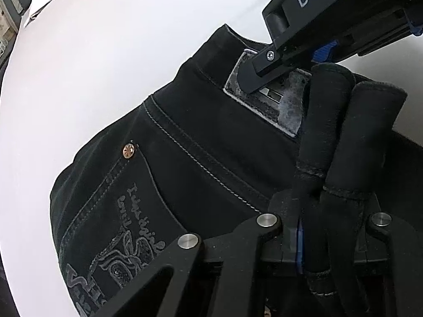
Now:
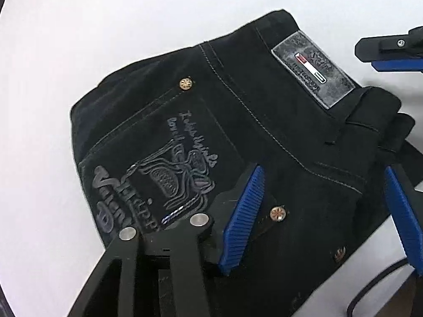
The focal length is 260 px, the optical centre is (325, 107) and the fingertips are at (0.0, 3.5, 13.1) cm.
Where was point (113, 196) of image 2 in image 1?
[84, 296]
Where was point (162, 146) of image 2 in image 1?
[115, 235]
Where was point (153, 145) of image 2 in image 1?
[107, 234]
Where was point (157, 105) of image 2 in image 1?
[107, 184]
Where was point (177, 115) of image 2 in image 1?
[125, 192]
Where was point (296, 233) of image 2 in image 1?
out of view
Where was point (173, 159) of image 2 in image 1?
[125, 251]
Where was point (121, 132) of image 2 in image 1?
[80, 222]
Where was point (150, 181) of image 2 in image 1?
[110, 278]
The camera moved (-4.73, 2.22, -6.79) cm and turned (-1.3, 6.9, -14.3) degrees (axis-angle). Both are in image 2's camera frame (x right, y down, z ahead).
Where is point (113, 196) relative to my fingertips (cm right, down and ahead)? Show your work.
In image 1: (84, 296)
Lens distortion: too large to triangulate
Depth ≈ 12.3 cm
Right of the camera ≈ -14.3 cm
Down from the camera ≈ 6.0 cm
Offset = (right, down, depth) − fingertips = (-14.3, 6.0, 12.3) − (0.0, 3.5, 13.1) = (-14.3, 2.5, -0.8) cm
Is that point where the fingertips would close? no
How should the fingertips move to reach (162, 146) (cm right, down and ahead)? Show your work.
In image 1: (115, 235)
Lens distortion: too large to triangulate
Depth ≈ 15.3 cm
Right of the camera ≈ -11.3 cm
Down from the camera ≈ 2.7 cm
Offset = (right, down, depth) − fingertips = (-11.3, 2.7, 15.3) − (0.0, 3.5, 13.1) = (-11.3, -0.8, 2.2) cm
Is that point where the fingertips would close? no
